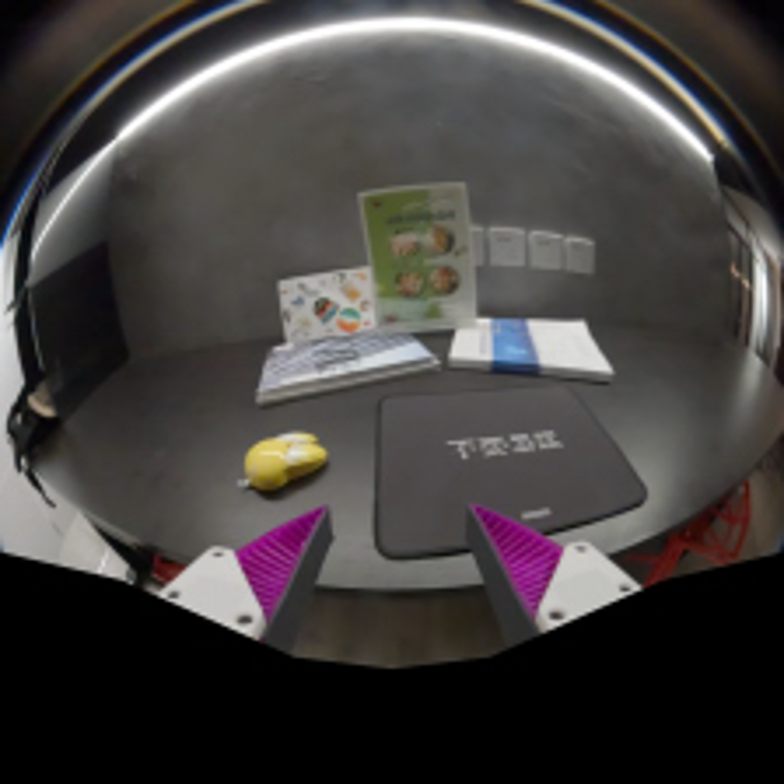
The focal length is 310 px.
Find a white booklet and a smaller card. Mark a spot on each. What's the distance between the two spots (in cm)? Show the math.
White booklet: at (344, 362), depth ≈ 54.1 cm
Smaller card: at (330, 302), depth ≈ 66.3 cm
Offset across the image ≈ 15.7 cm
Depth offset = 66.3 - 54.1 = 12.2 cm
Total distance = √(offset across the image² + depth offset²) = √(15.7² + 12.2²) = 19.9 cm
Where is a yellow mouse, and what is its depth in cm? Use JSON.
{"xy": [281, 460], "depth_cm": 29.6}
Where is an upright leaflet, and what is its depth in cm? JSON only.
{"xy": [414, 250], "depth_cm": 56.9}
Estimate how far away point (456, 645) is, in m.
0.736
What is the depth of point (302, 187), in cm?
56.2
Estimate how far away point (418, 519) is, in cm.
25.7
